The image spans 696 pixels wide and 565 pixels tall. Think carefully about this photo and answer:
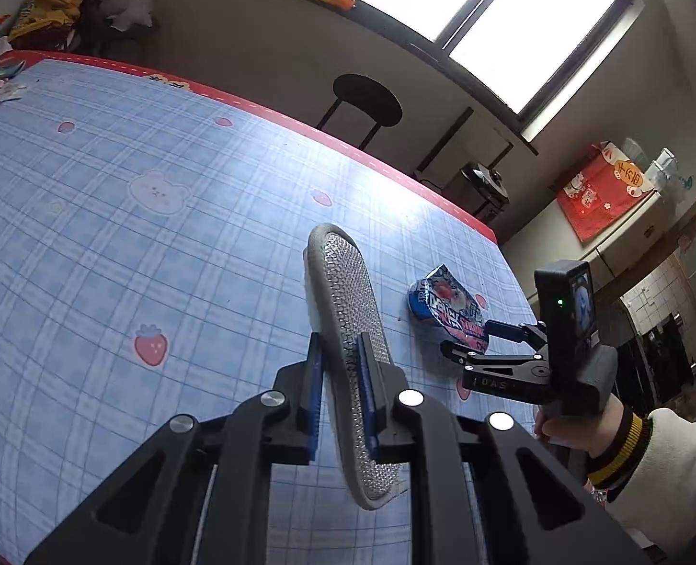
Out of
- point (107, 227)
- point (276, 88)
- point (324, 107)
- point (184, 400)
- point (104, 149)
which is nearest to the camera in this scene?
point (184, 400)

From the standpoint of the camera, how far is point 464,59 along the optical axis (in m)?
1.037

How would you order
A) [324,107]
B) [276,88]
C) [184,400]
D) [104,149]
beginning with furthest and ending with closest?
[324,107], [276,88], [104,149], [184,400]

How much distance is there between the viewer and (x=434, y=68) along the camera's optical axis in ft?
3.147

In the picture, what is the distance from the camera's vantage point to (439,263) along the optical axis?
1.314 ft

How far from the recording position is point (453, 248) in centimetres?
44.7

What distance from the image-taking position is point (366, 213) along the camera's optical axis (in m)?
0.375

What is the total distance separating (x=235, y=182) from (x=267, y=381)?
20.9cm

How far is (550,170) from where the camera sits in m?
1.394

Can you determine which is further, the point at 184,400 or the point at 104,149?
the point at 104,149

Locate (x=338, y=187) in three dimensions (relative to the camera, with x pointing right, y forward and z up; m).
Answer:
(-0.012, 0.375, 0.125)

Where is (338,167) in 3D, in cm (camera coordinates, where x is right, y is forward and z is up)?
(-1.3, 40.5, 16.6)

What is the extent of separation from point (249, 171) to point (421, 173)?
4.233ft

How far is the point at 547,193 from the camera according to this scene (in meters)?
1.529

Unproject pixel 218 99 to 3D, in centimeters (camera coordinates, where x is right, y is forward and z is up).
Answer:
(-20.1, 36.3, 28.4)

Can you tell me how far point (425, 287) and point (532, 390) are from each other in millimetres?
158

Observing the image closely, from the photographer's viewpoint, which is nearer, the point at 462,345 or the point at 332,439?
the point at 332,439

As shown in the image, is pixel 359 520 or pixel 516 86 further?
pixel 516 86

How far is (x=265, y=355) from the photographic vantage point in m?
0.208

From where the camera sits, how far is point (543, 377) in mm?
183

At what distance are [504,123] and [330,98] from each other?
2.855 ft

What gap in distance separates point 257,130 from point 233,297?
268mm

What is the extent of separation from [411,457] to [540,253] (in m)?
1.794
